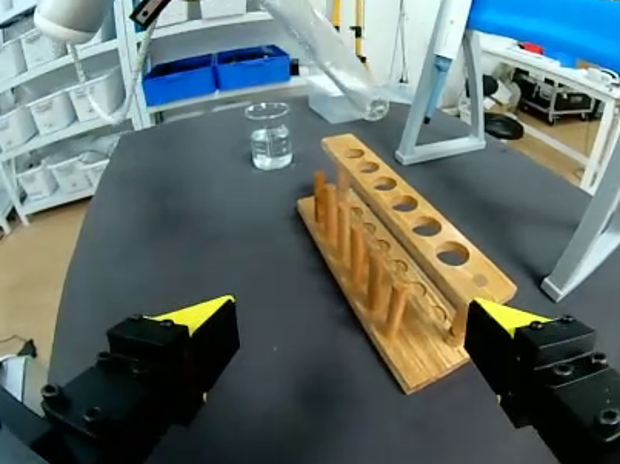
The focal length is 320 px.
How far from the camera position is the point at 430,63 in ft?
1.184

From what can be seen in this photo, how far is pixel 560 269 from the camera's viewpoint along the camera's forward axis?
0.229 metres

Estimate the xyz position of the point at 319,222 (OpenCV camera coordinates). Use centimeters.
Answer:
(0.9, -1.0, 33.4)

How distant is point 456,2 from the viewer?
274 mm

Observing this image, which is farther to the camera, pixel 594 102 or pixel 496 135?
pixel 594 102

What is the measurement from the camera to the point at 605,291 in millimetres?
225

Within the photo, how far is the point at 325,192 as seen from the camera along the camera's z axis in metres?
0.287

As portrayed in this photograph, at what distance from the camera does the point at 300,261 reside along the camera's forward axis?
0.317m

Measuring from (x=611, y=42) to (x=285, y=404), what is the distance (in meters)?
0.385

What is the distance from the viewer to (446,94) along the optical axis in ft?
8.529

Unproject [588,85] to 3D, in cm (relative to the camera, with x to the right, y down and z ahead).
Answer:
(142.4, -71.7, 107.8)

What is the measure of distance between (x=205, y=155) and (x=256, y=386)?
40.4 centimetres

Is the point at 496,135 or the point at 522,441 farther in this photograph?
the point at 496,135

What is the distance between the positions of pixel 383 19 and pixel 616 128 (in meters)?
1.888

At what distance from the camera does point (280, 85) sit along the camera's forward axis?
5.581 ft

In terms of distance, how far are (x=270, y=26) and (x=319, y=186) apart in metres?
2.199

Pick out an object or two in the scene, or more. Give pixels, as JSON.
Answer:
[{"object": "beaker", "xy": [266, 134]}, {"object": "rack", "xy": [394, 235]}, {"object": "test tube", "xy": [294, 20]}]

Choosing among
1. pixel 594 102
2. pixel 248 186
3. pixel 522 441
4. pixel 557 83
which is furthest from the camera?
pixel 594 102
